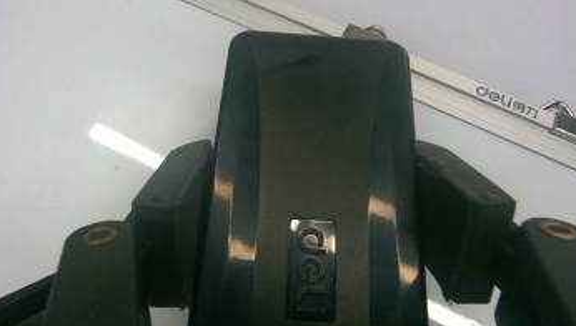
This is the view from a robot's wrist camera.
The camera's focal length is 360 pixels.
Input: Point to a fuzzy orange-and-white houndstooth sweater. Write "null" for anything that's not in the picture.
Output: null
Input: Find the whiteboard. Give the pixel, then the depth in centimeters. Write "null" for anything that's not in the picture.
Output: column 54, row 79, 12.3 cm
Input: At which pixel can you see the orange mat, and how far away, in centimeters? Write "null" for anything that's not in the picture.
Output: null
